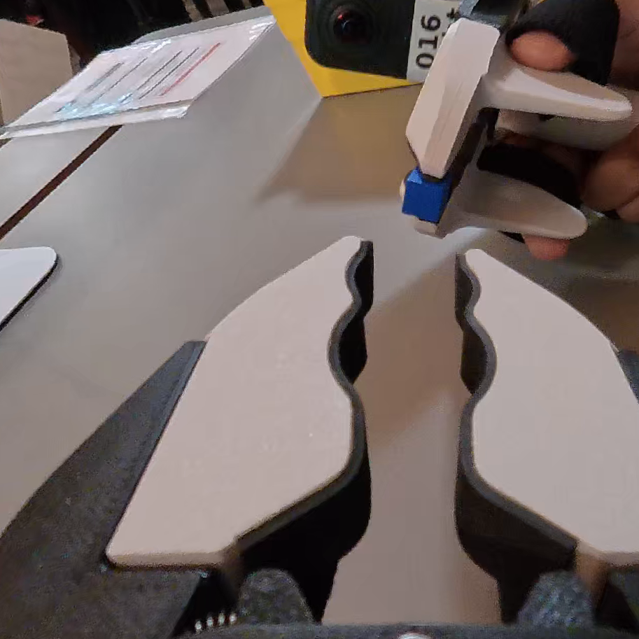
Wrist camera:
<question>How far off is the point at (x=230, y=399) from whoever took this picture? Report lengths in cm. Leave out the unit.</question>
<answer>8.8</answer>
<question>Which lies at a shorter distance from the camera: the point at (x=306, y=624) or the point at (x=187, y=258)?</question>
<answer>point at (x=306, y=624)</answer>
<question>I'm wondering how far the point at (x=306, y=624) is from the point at (x=230, y=399). Report lengths in cm. Leave out the unit.</question>
<answer>3.7</answer>
